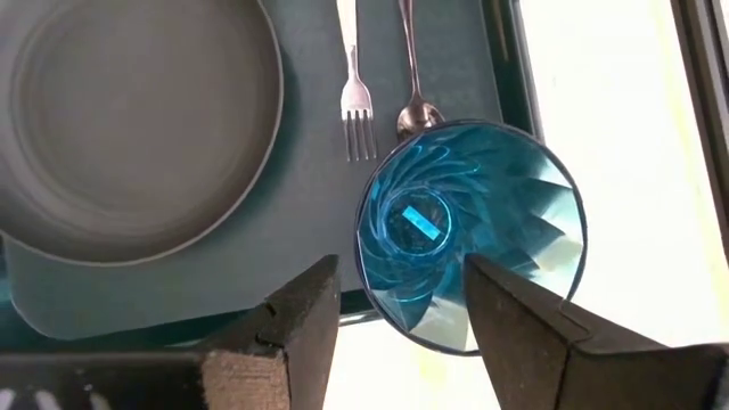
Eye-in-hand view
Locate a spoon and estimate the distance from the camera (metres). Answer: [415, 79], 0.300 meters
What's the 3D distance the spot at [567, 107] to the fork at [355, 97]? Tell me briefly. Answer: Around 0.175 meters, point to point.
